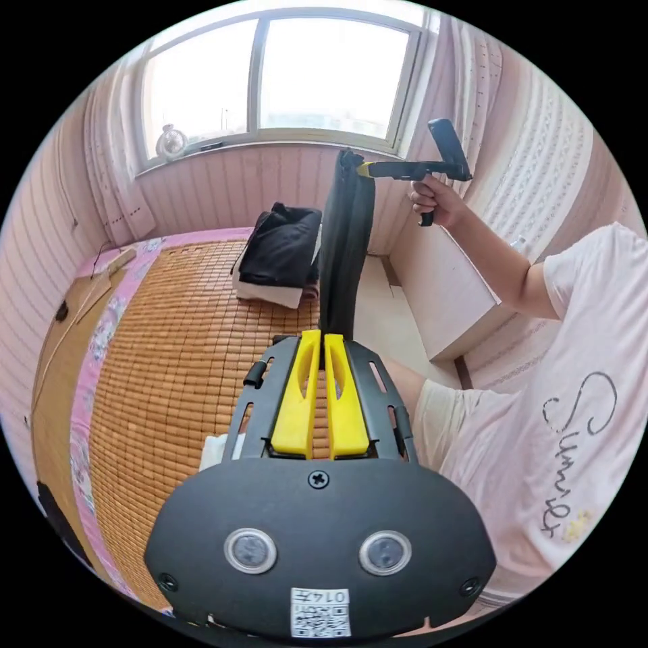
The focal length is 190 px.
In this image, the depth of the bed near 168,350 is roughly fifty-two centimetres.
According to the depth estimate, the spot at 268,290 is sixty-two centimetres from the camera.
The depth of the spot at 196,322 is fifty-nine centimetres.
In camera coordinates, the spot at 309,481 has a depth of four centimetres.
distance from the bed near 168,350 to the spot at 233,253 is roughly fifty-six centimetres
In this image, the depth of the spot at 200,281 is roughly seventy-one centimetres.
